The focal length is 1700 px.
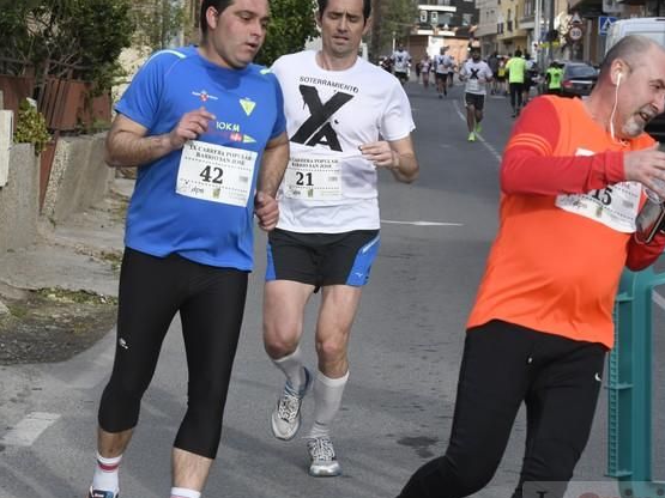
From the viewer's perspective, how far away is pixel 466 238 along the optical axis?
698 inches

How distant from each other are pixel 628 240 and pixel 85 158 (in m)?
13.6

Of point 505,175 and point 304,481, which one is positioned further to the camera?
point 304,481

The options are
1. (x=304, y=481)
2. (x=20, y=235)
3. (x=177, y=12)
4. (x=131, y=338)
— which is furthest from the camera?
(x=177, y=12)

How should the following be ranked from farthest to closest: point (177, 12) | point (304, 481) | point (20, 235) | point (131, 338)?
point (177, 12) → point (20, 235) → point (304, 481) → point (131, 338)

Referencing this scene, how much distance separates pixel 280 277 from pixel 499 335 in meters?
2.40

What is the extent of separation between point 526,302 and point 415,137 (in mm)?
34501

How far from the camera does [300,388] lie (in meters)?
7.37

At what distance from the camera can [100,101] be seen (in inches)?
799

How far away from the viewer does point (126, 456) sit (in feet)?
24.4

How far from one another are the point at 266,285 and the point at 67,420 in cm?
160

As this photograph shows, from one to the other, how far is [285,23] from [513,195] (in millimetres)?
34572

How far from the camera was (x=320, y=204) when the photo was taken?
7.04 metres

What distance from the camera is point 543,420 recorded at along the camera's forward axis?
189 inches

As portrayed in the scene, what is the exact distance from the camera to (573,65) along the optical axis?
5072 centimetres

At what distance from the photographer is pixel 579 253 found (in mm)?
4790

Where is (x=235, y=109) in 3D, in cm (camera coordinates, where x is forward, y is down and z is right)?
(568, -47, -32)

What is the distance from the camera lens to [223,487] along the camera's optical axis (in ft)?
22.5

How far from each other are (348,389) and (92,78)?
1085cm

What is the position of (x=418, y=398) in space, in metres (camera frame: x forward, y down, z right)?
(9.04, 0.79, 0.46)

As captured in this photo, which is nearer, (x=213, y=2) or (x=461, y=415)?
(x=461, y=415)

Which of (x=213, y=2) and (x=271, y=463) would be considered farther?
(x=271, y=463)

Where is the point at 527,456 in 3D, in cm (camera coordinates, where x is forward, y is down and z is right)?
(478, 58, 55)
